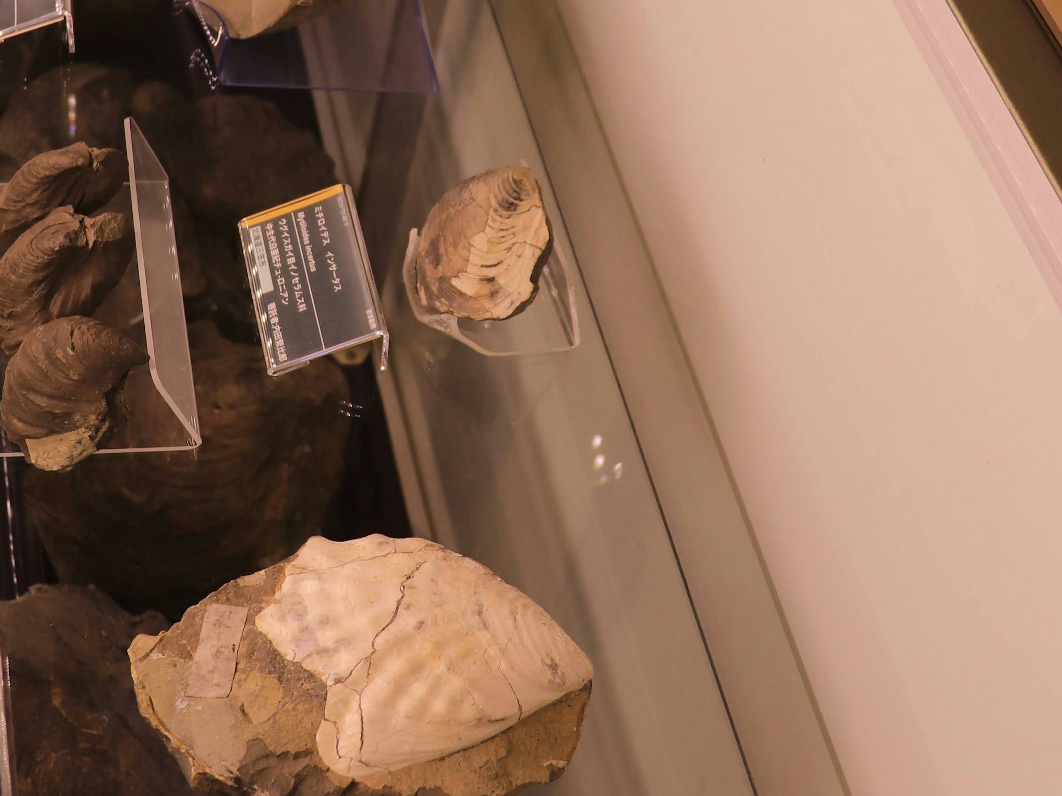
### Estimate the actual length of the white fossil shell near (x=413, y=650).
About 0.13 meters

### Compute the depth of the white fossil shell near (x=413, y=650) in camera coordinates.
About 0.66 meters

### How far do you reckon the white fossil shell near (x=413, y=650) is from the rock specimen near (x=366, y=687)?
About 0.02 meters

